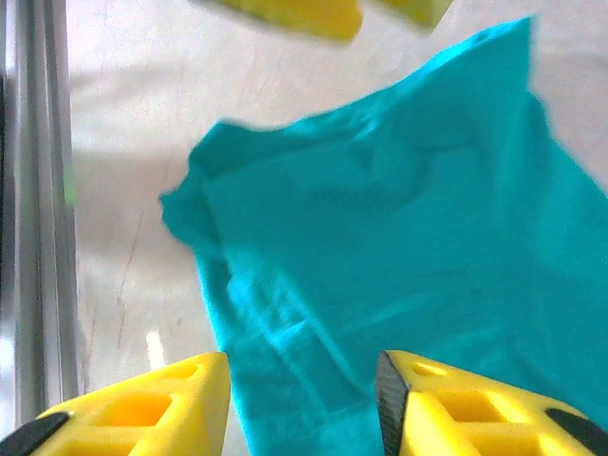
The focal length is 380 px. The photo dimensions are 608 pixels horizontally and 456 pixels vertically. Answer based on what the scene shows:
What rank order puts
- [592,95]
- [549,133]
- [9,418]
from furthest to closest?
[592,95] > [549,133] > [9,418]

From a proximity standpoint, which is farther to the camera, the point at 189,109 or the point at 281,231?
the point at 189,109

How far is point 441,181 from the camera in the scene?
0.621ft

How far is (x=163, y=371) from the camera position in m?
0.079

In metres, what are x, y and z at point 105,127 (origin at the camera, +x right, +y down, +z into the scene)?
(-0.136, -0.069, 0.258)

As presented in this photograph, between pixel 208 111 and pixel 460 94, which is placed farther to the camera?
pixel 208 111

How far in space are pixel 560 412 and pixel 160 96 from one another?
27.7 cm

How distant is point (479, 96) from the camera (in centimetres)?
18.9

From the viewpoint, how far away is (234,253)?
0.192 m

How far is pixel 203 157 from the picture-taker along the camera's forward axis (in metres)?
0.218

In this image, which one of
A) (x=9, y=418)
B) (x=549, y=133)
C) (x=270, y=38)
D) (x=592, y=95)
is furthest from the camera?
(x=270, y=38)

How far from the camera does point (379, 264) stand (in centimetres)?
18.2

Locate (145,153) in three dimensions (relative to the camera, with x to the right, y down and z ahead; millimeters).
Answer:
(-102, -48, 245)

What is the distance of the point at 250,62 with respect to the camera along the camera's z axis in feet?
0.889

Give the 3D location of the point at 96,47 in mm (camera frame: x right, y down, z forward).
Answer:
(-164, -143, 295)

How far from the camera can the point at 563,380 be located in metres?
0.155

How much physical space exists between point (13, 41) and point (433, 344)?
386 millimetres

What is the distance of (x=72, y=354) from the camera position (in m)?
0.193

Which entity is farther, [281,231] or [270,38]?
[270,38]

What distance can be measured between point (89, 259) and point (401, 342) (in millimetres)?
176

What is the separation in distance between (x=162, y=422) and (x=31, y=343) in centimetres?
18.8

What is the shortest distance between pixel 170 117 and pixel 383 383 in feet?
0.750

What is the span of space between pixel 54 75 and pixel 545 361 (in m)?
0.362
